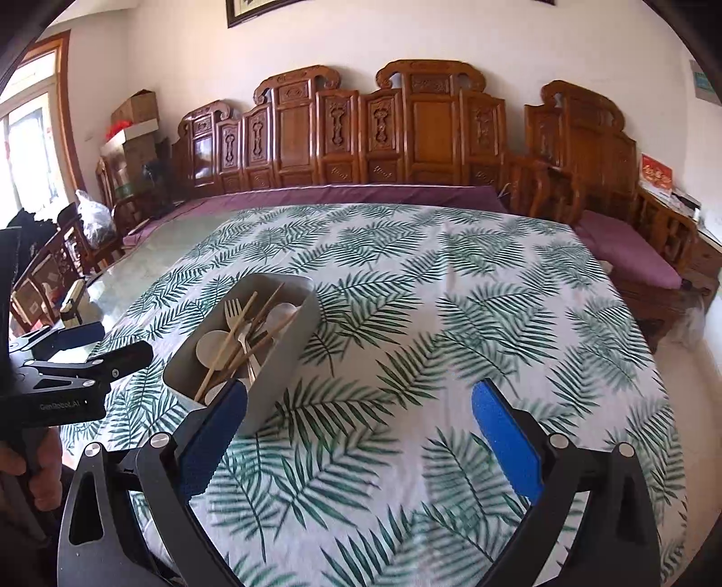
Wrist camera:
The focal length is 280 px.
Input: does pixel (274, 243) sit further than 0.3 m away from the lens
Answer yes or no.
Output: yes
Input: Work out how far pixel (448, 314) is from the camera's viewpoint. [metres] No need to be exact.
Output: about 0.36 m
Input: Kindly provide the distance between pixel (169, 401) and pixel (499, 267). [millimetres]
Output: about 547 mm
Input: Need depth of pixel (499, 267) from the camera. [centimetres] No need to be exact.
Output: about 44 cm
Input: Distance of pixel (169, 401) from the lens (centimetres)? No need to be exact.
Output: about 28 cm
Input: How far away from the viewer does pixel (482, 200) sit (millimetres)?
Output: about 994 mm
